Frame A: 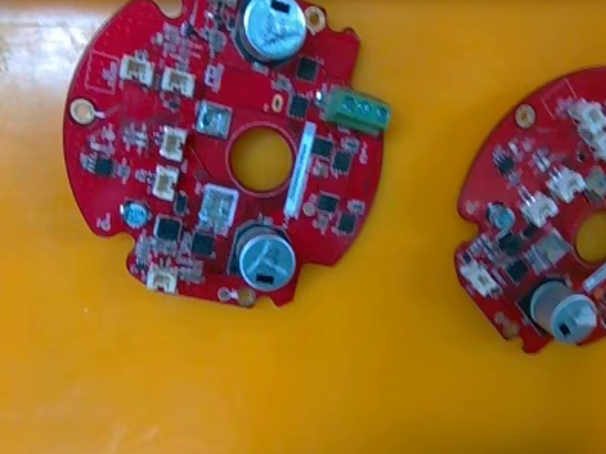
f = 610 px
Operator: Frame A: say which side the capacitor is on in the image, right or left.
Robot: right
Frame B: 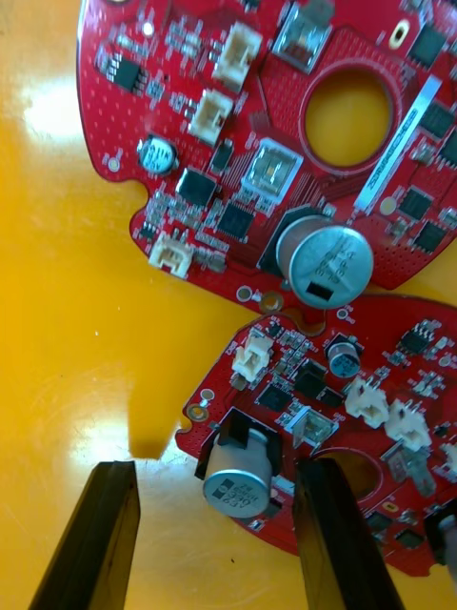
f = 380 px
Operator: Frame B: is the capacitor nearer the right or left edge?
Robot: right
